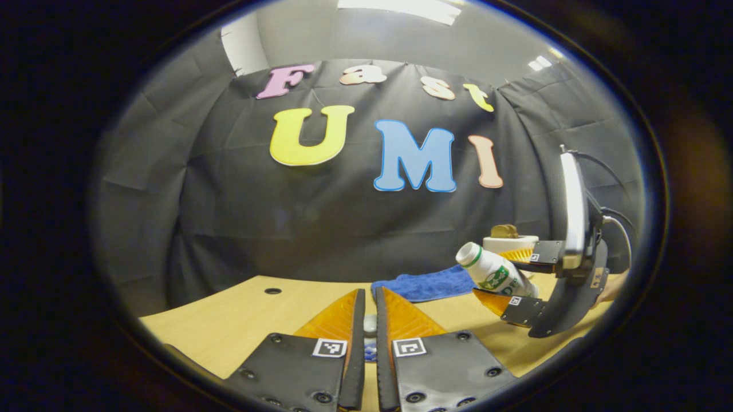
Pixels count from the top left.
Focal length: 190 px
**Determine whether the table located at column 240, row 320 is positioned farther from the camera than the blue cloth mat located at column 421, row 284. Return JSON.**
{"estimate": false}

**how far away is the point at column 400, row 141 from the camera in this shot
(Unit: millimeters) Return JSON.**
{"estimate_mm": 672}

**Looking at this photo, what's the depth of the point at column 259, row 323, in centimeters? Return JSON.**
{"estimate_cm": 27.1}

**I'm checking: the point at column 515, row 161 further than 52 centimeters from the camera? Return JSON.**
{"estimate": true}

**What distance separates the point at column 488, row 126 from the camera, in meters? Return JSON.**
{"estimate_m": 0.758}

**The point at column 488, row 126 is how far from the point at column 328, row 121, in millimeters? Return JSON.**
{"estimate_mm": 871}

